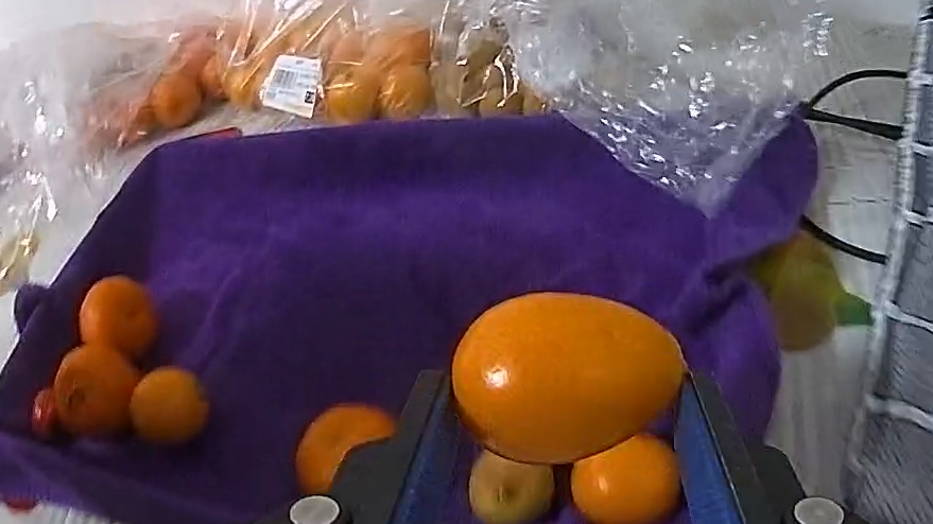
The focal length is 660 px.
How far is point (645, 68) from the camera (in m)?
0.29
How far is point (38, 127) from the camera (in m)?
0.36
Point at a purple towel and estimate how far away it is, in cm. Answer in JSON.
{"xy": [314, 269], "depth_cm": 29.6}
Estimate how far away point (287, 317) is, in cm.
27.5
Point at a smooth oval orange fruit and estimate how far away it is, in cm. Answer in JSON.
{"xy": [555, 374], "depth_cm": 10.9}
